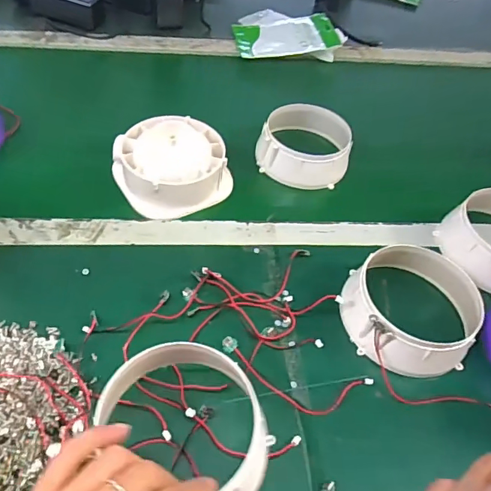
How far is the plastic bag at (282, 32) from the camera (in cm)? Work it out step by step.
Opposite edges: (232, 33), (347, 38)
Physical size ≈ 21.7 cm
Apparent size = √((347 − 232)² + (38 − 33)²) = 115 px
Focal length ≈ 460 px
Distance = focal length × physical size / apparent size = 460 × 21.7 / 115 = 86.8 cm
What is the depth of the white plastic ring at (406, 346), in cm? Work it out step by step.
Opposite edges: (339, 310), (484, 310)
Physical size ≈ 14.4 cm
Apparent size = 484 − 339 = 145 px
Distance = focal length × physical size / apparent size = 460 × 14.4 / 145 = 45.7 cm
